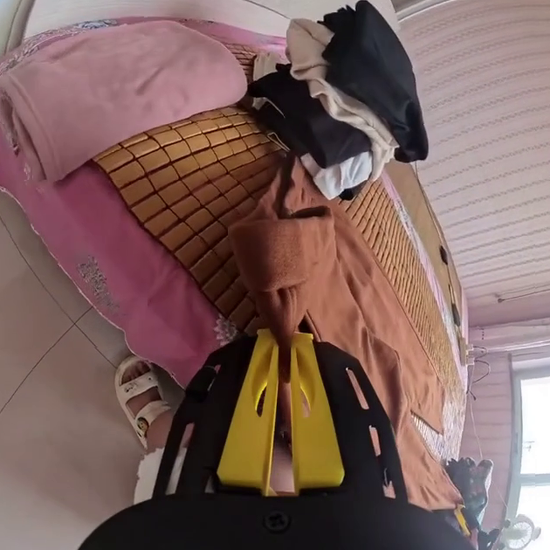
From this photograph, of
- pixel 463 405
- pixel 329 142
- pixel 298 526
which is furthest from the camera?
pixel 463 405

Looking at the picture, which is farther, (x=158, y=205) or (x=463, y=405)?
(x=463, y=405)

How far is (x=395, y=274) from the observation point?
0.736 metres

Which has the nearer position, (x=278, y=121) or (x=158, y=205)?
(x=158, y=205)

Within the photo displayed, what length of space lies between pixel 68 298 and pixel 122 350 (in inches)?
8.74

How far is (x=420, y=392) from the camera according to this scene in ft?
2.213

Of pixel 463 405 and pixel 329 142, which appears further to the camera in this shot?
pixel 463 405

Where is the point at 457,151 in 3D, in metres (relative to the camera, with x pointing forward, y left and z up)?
(1.473, -1.344, 1.022)

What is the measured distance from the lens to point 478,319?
2074 millimetres

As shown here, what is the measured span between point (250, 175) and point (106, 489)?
0.847m

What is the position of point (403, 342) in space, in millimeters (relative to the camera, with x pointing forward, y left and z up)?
(639, -377, -184)

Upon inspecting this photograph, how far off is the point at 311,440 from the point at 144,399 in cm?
66.8

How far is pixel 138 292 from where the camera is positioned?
0.898 ft

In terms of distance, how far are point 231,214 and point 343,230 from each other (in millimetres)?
280

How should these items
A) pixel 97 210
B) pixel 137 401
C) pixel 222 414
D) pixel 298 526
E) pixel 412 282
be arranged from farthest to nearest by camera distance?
pixel 412 282, pixel 137 401, pixel 97 210, pixel 222 414, pixel 298 526

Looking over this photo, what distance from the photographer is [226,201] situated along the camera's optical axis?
34.6 cm

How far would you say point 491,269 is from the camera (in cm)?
179.0

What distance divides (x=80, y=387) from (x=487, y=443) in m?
2.575

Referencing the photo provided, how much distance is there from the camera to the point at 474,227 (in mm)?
1719

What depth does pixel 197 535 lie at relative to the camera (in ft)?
0.104

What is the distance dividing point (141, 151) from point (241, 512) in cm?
34.9

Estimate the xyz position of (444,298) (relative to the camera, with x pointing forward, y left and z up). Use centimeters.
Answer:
(125.2, -100.2, -9.4)

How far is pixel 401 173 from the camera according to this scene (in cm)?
130.8
